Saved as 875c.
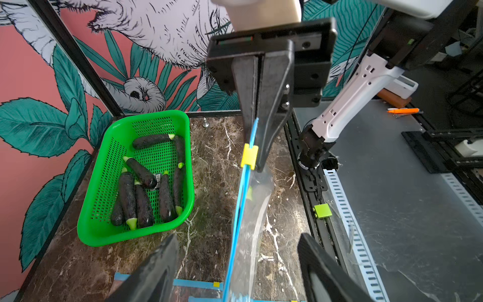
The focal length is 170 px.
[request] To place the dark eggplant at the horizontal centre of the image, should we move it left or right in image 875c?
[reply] right
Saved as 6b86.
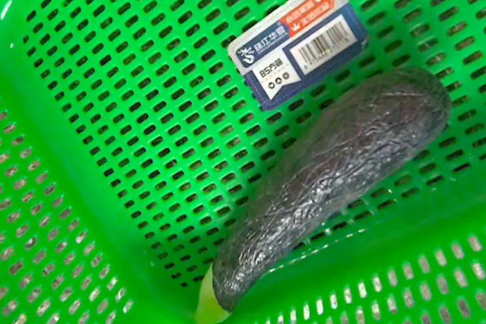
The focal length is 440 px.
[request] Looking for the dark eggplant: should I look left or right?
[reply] right
